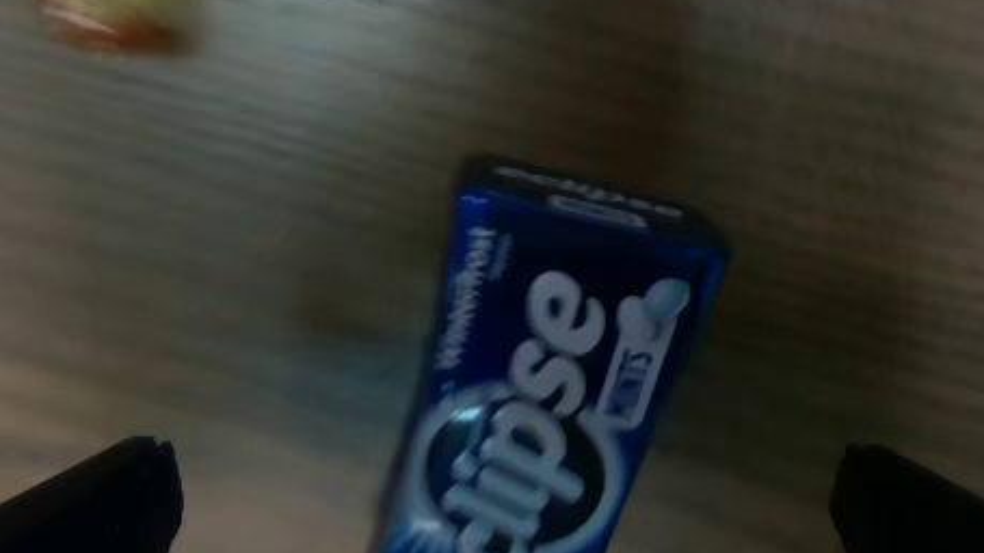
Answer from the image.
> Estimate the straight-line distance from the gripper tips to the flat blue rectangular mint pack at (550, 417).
7 mm
